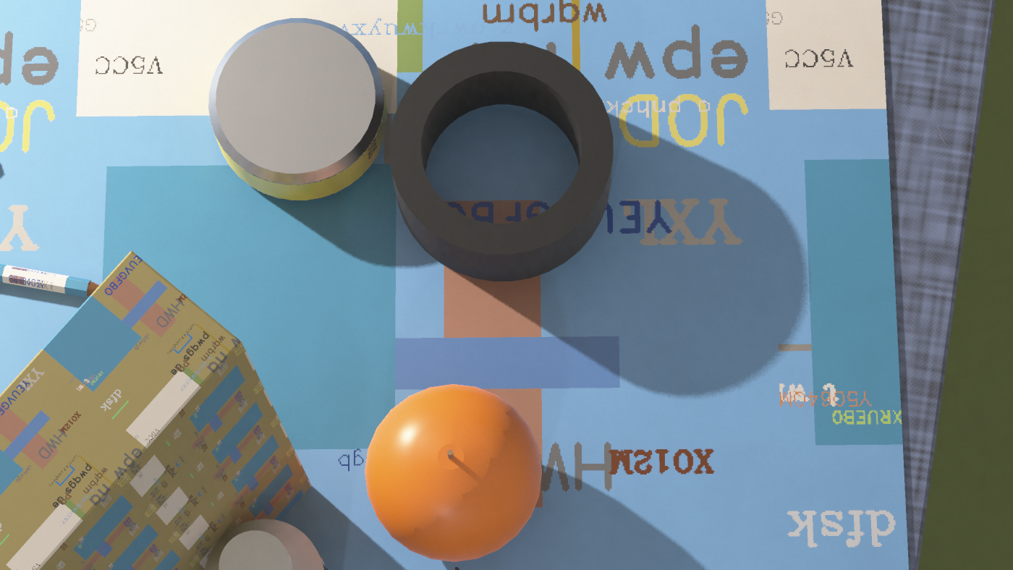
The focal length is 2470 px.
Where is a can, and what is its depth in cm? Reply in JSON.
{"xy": [298, 108], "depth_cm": 118.5}
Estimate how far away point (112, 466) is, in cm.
88.4
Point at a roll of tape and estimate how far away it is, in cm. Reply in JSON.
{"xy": [491, 85], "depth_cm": 119.4}
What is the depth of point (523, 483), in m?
1.110
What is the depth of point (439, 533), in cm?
110.4
